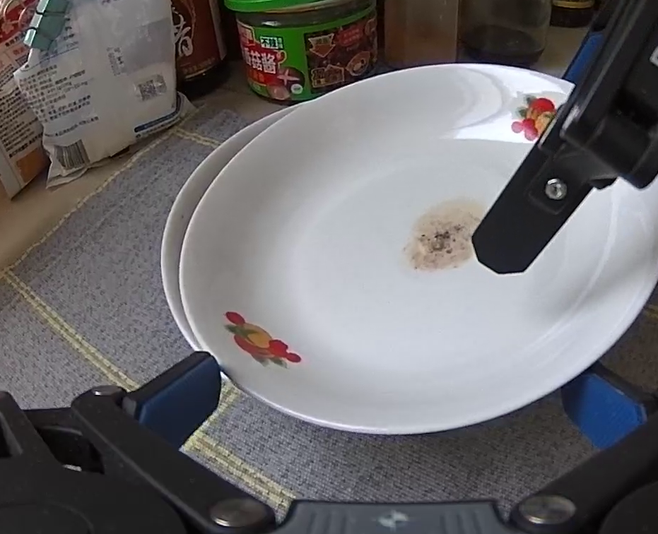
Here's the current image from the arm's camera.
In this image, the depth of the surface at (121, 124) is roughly 300 mm.
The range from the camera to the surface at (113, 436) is 81 mm.
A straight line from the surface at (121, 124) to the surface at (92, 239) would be 79 mm long.
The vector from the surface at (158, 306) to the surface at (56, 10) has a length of 181 mm.
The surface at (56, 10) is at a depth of 247 mm.
